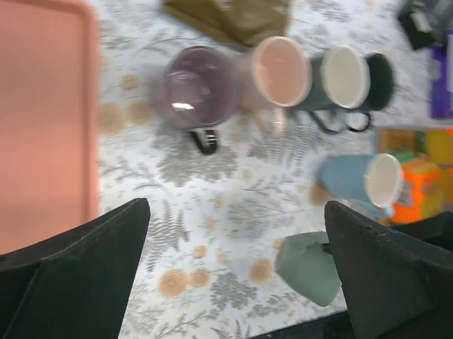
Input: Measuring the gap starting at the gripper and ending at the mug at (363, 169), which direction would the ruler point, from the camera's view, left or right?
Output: right
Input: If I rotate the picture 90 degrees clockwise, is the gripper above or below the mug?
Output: above
